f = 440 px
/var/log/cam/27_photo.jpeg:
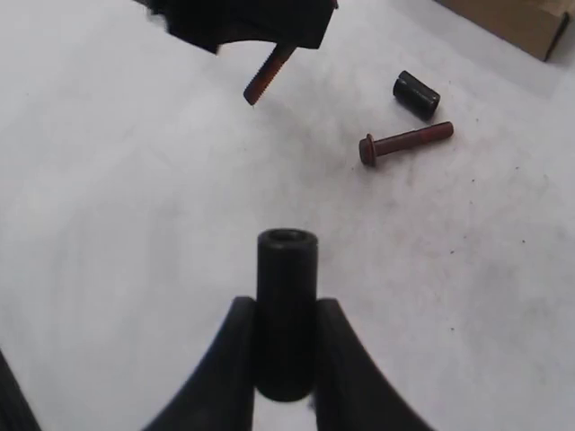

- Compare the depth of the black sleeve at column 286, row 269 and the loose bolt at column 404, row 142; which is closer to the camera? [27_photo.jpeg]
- Should be the black sleeve.
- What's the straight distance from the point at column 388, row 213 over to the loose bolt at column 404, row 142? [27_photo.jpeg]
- I get 54 millimetres.
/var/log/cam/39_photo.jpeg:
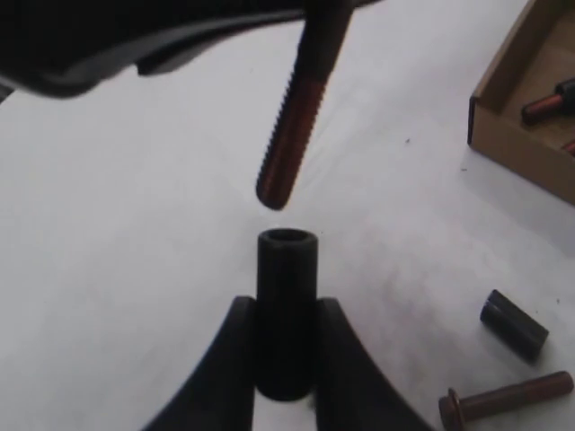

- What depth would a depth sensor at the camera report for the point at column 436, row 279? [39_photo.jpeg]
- Roughly 275 millimetres.
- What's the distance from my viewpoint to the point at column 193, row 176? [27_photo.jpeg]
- Somewhere near 347 millimetres.
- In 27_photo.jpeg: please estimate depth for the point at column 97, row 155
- About 367 millimetres.
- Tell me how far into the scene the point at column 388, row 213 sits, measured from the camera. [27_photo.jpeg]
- Around 311 millimetres.
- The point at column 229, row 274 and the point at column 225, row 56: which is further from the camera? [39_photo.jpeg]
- The point at column 225, row 56 is deeper.
